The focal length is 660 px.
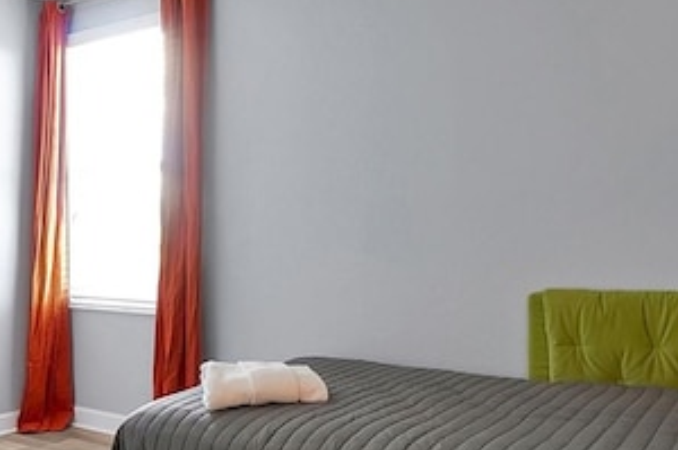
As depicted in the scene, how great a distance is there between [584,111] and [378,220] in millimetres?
1054

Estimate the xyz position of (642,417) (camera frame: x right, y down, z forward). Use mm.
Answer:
(901, 572, 1880)

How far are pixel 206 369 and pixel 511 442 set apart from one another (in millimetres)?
1034

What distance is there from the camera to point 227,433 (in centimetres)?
192

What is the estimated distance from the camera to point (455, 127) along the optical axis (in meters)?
3.02

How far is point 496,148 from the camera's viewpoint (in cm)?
291

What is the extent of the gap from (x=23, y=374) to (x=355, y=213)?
2565 mm

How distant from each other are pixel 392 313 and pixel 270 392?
1147 mm

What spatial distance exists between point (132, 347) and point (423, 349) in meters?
1.94

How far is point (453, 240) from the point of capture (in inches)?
118

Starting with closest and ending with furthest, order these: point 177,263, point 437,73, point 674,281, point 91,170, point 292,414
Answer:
point 292,414 → point 674,281 → point 437,73 → point 177,263 → point 91,170

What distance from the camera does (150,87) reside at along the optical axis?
4158 mm

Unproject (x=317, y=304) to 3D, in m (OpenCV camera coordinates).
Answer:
(-0.11, 0.42, 3.38)

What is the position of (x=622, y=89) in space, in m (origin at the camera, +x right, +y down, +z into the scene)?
(1.13, -0.53, 2.63)

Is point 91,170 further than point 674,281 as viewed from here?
Yes

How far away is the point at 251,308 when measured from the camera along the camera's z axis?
3595mm

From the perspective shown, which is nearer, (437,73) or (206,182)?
(437,73)

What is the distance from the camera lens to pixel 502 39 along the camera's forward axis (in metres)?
2.92

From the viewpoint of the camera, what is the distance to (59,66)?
4.32 meters

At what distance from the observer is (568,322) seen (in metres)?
2.60

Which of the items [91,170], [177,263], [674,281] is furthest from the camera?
[91,170]

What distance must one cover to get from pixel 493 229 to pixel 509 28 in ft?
2.87

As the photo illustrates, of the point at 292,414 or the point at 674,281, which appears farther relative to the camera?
the point at 674,281
